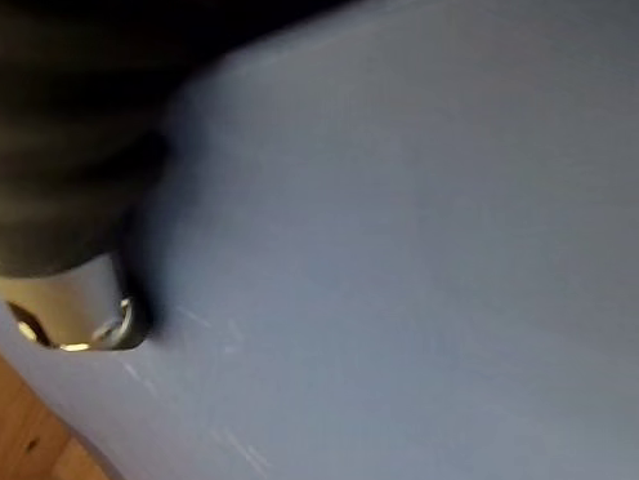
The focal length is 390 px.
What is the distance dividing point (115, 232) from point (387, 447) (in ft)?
0.237

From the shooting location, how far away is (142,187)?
0.231 ft

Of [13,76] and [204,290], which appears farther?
[204,290]

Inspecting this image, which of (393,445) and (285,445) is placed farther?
(285,445)

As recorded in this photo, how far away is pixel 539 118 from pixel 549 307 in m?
0.024

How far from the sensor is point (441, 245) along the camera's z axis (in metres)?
0.063

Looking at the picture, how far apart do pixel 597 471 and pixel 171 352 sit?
10.4 cm

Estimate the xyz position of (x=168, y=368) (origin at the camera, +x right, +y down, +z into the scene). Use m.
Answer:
(-0.049, 0.041, 0.121)

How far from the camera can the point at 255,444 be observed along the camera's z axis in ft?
0.375

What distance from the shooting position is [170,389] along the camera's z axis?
12.7 cm

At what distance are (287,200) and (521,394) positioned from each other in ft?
0.168

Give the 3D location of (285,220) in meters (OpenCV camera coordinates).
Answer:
(-0.006, -0.003, 0.064)

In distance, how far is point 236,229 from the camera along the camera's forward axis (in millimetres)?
72

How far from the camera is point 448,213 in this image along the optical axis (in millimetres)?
60

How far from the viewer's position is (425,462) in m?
0.077

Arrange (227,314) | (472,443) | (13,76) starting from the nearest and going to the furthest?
(13,76)
(472,443)
(227,314)

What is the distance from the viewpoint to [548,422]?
0.068 m

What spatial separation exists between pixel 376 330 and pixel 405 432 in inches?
0.89

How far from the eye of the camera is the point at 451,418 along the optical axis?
71 mm

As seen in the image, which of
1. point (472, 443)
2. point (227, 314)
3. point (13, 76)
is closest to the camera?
point (13, 76)

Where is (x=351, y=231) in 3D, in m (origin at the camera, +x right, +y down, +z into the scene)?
(0.005, -0.001, 0.063)

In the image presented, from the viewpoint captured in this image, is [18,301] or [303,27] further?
[18,301]

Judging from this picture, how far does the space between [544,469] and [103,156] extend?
93 millimetres
